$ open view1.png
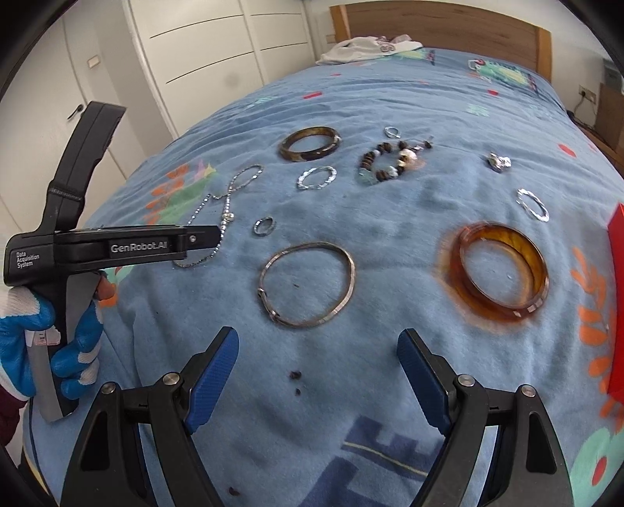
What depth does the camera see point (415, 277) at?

13.9cm from the camera.

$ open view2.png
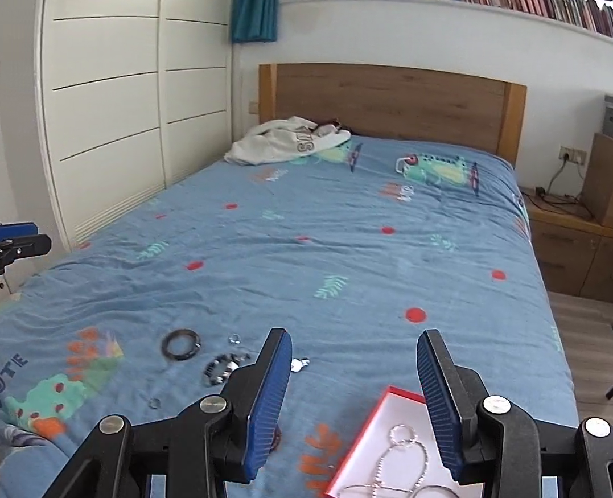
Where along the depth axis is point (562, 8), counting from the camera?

Maybe 115.6cm.

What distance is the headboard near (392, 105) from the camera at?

I'd estimate 176.8cm.

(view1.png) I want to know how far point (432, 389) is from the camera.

Around 7.1cm.

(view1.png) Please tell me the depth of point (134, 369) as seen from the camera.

Its depth is about 14.3cm.

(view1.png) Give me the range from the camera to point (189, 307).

The depth is 16.5cm.

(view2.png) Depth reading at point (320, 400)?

It's roughly 52.1cm from the lens.

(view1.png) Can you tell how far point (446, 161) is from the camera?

Looks like 19.9cm.

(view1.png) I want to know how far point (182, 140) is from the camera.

It's about 52.8cm away.

